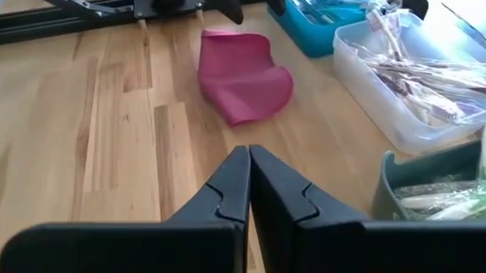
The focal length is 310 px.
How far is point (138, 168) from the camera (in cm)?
36.7
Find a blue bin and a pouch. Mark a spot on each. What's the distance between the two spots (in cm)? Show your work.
Blue bin: at (321, 0), depth ≈ 49.8 cm
Pouch: at (241, 75), depth ≈ 43.5 cm
Gap across the image ≈ 18.6 cm
Depth gap = 49.8 - 43.5 = 6.3 cm
Straight-line distance = √(gap across the image² + depth gap²) = √(18.6² + 6.3²) = 19.6 cm
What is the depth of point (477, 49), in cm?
169.5
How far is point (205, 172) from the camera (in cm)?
36.0
